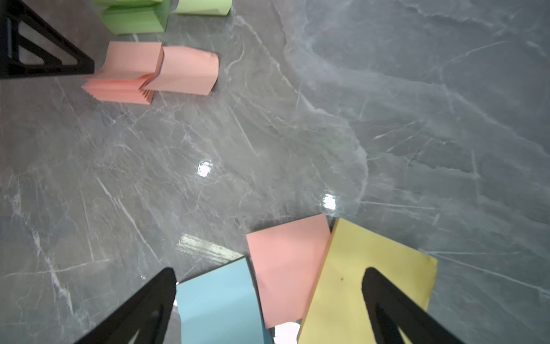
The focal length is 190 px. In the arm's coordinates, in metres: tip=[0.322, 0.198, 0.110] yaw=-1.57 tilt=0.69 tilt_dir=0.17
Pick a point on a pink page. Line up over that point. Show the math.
Pink page: pixel (287, 247)
Going straight down, the gripper lands at: (283, 247)
Gap right in the picture ≈ 0.004 m
Gap up in the picture ≈ 0.000 m
Picture right, in the arm's axes = (cos(yaw), sin(yaw)) = (cos(-1.57), sin(-1.57)) = (0.001, -1.000)
Picture up, in the arm's axes = (-sin(yaw), cos(yaw)) = (1.000, 0.001)
Move = gap right × picture right + gap up × picture up = 0.004 × (0.001, -1.000) + 0.000 × (1.000, 0.001) = (0.000, -0.004) m
New position = tip + move = (0.322, 0.198) + (0.000, -0.004) = (0.322, 0.194) m
Length of the move = √(0.000² + (-0.004)²) = 0.004 m
Lined up to begin with (within 0.02 m)? 0.004 < 0.02, so yes
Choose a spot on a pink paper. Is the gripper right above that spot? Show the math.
Pink paper: pixel (188, 74)
Going straight down, the gripper lands at: (283, 247)
Gap right in the picture ≈ -0.116 m
Gap up in the picture ≈ 0.183 m
Picture right, in the arm's axes = (cos(yaw), sin(yaw)) = (cos(-1.57), sin(-1.57)) = (0.001, -1.000)
Picture up, in the arm's axes = (-sin(yaw), cos(yaw)) = (1.000, 0.001)
Move = gap right × picture right + gap up × picture up = -0.116 × (0.001, -1.000) + 0.183 × (1.000, 0.001) = (0.183, 0.116) m
New position = tip + move = (0.322, 0.198) + (0.183, 0.116) = (0.505, 0.314) m
Length of the move = √(0.183² + 0.116²) = 0.217 m
Lined up (within 0.02 m)? 0.217 ≥ 0.02, so no
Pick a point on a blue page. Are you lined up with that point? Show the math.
Blue page: pixel (218, 308)
Going straight down, the gripper lands at: (283, 247)
Gap right in the picture ≈ -0.060 m
Gap up in the picture ≈ -0.052 m
Picture right, in the arm's axes = (cos(yaw), sin(yaw)) = (cos(-1.57), sin(-1.57)) = (0.001, -1.000)
Picture up, in the arm's axes = (-sin(yaw), cos(yaw)) = (1.000, 0.001)
Move = gap right × picture right + gap up × picture up = -0.060 × (0.001, -1.000) + (-0.052) × (1.000, 0.001) = (-0.052, 0.060) m
New position = tip + move = (0.322, 0.198) + (-0.052, 0.060) = (0.270, 0.258) m
Length of the move = √((-0.052)² + 0.060²) = 0.079 m
Lined up (within 0.02 m)? 0.079 ≥ 0.02, so no
